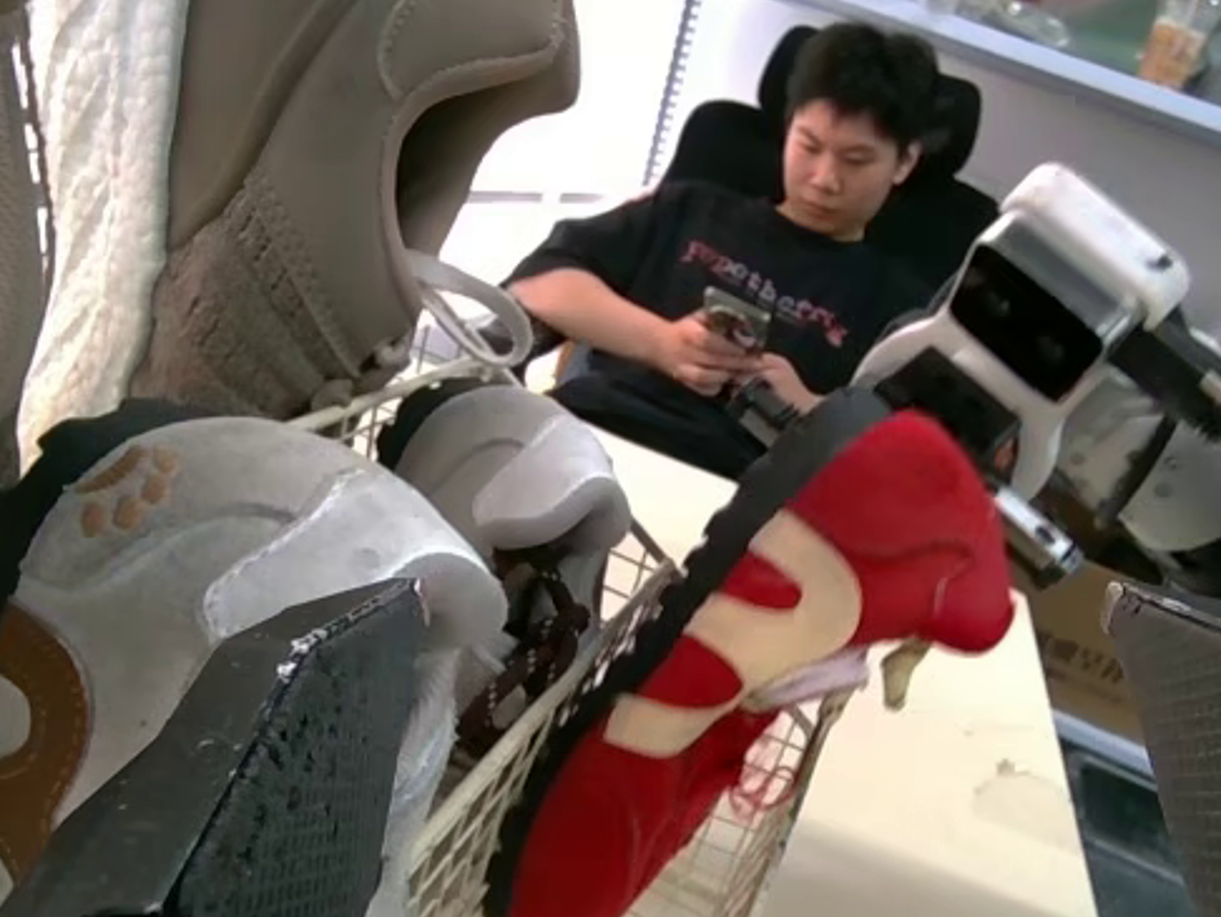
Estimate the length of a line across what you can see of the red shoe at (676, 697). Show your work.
Actual span ~ 14.0 cm
Endpoints: (503, 828), (973, 476)
Span in the image = sqrt((973 - 503)**2 + (828 - 476)**2) = 587 px
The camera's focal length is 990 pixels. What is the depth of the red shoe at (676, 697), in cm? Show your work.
Distance = focal length * actual span / span in the image = 990 * 14.0 / 587 = 23.6 cm
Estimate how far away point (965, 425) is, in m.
0.286
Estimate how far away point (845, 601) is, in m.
0.220
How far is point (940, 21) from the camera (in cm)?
127.3
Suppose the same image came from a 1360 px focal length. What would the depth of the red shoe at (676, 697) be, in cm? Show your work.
Distance = focal length * actual span / span in the image = 1360 * 14.0 / 587 = 32.4 cm
